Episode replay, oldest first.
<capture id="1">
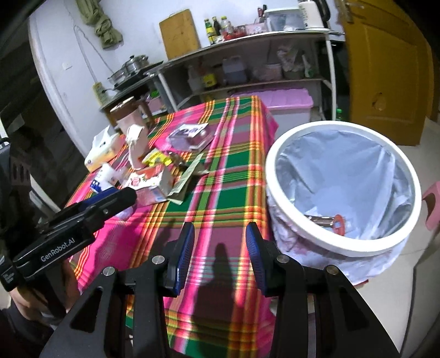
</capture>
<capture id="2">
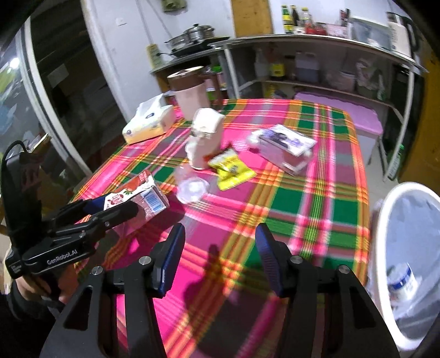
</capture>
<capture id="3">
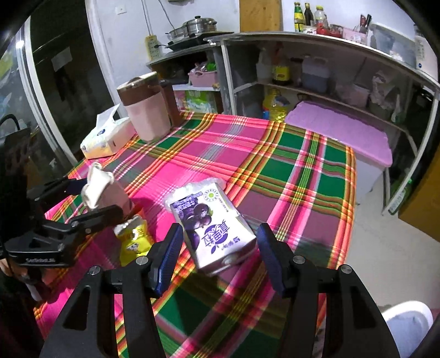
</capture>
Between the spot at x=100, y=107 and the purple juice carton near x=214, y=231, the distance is 268 cm.
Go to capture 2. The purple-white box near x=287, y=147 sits 20 cm from the camera.
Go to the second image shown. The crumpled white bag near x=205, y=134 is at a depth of 20 cm.
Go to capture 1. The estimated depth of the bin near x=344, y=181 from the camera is 27 cm.
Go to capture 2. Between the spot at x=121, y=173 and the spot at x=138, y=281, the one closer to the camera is the spot at x=138, y=281.
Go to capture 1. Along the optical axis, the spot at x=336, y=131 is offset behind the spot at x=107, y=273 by 19 cm.
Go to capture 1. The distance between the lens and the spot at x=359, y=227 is 24 cm.
